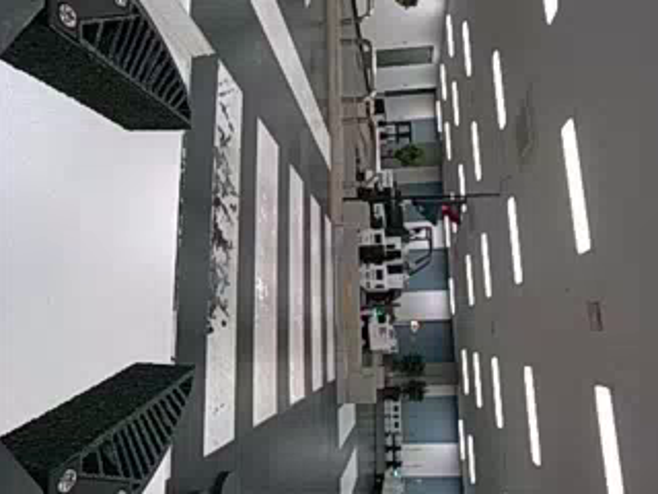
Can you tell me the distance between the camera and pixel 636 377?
3.069 meters

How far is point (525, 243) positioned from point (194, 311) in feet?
15.856

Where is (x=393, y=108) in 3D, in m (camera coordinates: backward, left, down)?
(-14.286, -2.102, -4.487)

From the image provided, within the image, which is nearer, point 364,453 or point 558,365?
point 558,365

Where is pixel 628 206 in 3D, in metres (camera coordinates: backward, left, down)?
(-3.100, -2.182, -0.293)

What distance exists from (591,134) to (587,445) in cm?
287.0

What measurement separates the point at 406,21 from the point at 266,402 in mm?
12055

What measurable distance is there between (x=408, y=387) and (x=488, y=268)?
21.086ft

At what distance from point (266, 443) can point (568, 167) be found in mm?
3604

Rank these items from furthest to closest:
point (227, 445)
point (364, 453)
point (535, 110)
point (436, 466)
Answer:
point (436, 466) > point (364, 453) > point (535, 110) > point (227, 445)

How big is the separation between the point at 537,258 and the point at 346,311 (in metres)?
3.056

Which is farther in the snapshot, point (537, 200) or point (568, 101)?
point (537, 200)

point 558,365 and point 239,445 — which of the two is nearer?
point 239,445

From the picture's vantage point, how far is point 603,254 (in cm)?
353.8

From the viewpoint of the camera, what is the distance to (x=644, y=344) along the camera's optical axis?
2945 millimetres

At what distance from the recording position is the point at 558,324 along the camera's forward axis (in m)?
4.667

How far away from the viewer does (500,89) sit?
21.849 feet

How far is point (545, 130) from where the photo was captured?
4.803m

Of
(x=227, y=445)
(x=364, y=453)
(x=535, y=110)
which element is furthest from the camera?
(x=364, y=453)

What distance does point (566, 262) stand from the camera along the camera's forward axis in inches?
171.50

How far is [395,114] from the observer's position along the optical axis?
1427.0 centimetres

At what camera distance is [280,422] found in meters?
3.617

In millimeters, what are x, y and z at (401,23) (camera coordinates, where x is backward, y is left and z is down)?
(-12455, -2073, -6325)
